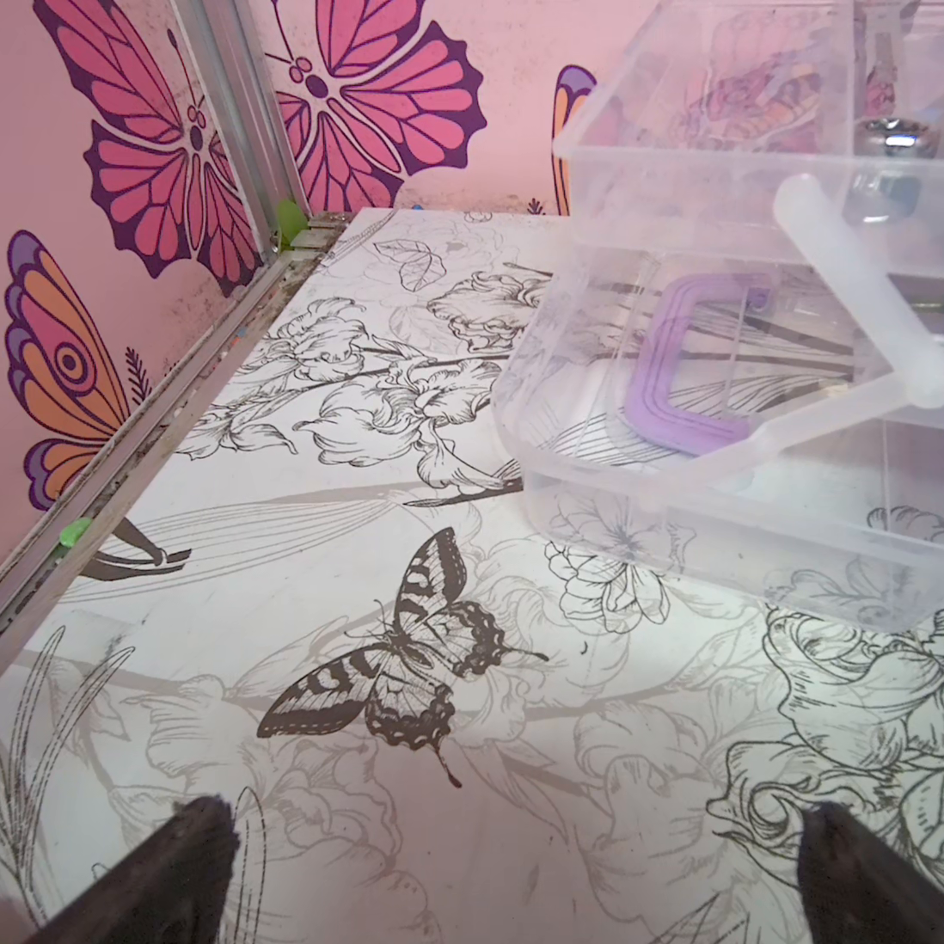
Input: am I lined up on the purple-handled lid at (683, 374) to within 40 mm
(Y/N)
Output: N.
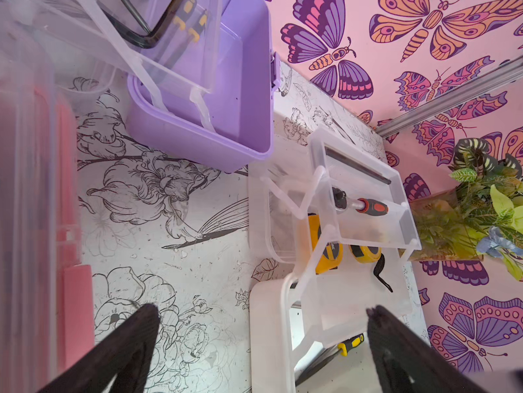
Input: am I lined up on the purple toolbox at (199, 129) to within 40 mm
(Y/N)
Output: N.
